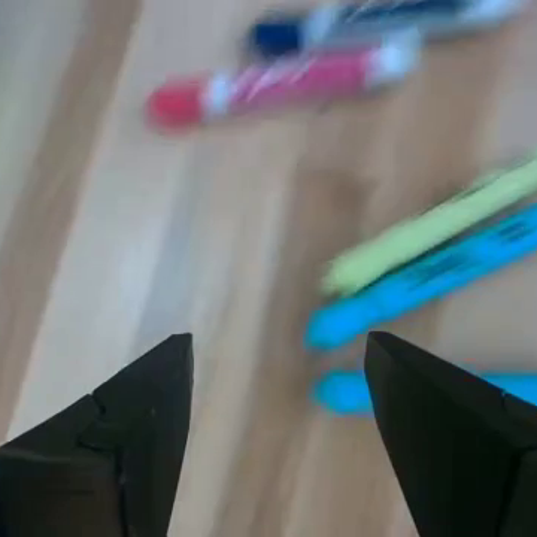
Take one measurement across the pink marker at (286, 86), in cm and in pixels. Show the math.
True span ≈ 1.9 cm
Edges: (281, 59), (290, 103)
Apparent span = √((290 − 281)² + (103 − 59)²) = 45 px
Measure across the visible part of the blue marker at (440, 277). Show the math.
True span ≈ 1.8 cm
Edges: (429, 254), (448, 293)
Apparent span = √((448 − 429)² + (293 − 254)²) = 43 px
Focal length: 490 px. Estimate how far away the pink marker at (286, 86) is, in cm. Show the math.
Depth = focal length × true span / apparent span = 490 × 1.9 / 45 = 20.7 cm
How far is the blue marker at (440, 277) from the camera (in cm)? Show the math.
Depth = focal length × true span / apparent span = 490 × 1.8 / 43 = 20.5 cm
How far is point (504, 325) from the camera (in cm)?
21.8
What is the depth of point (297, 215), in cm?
22.6
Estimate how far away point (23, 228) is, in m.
0.228
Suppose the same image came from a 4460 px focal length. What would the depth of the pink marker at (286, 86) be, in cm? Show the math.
Depth = focal length × true span / apparent span = 4460 × 1.9 / 45 = 188.3 cm
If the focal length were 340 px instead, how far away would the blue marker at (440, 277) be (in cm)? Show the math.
Depth = focal length × true span / apparent span = 340 × 1.8 / 43 = 14.2 cm
